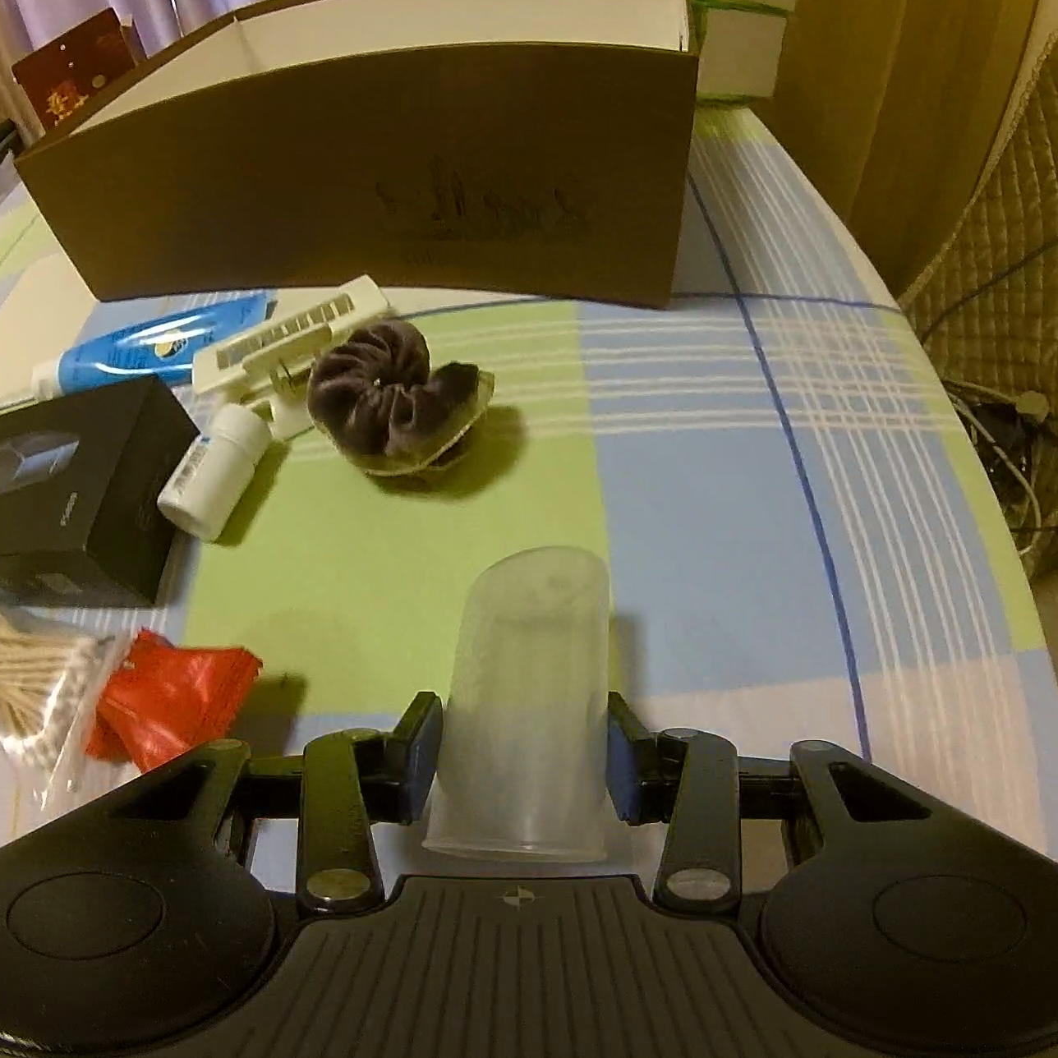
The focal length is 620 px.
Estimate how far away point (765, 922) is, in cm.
4.9
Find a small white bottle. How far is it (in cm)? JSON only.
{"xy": [201, 494], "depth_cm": 19.4}
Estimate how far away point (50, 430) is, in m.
0.19
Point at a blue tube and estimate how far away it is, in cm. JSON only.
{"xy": [160, 346], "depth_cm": 25.3}
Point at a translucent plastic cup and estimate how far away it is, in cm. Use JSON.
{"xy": [521, 765], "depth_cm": 11.3}
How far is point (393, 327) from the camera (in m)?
0.21
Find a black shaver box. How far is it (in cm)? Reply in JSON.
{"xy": [47, 516], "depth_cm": 16.9}
